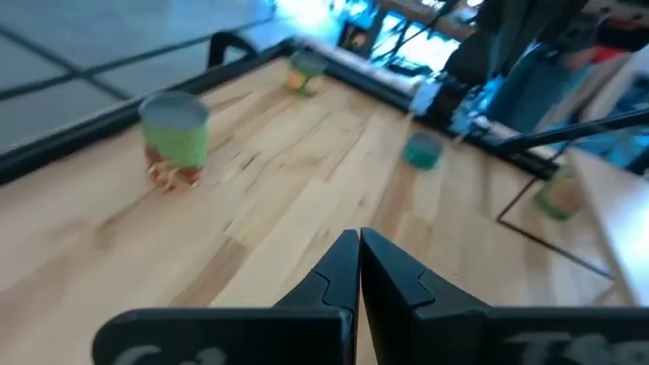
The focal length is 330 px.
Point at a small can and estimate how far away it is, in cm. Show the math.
Pixel: (174, 113)
Endpoints: (171, 91), (184, 185)
Size in pixels = sqrt((184 - 171)^2 + (185 - 91)^2) = 95 px
Physical size ≈ 10.1 cm
Depth = focal length * physical size / size in pixels = 330 * 10.1 / 95 = 35.1 cm
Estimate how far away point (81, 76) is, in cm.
189.9
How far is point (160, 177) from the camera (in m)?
0.349
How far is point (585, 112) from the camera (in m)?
2.446
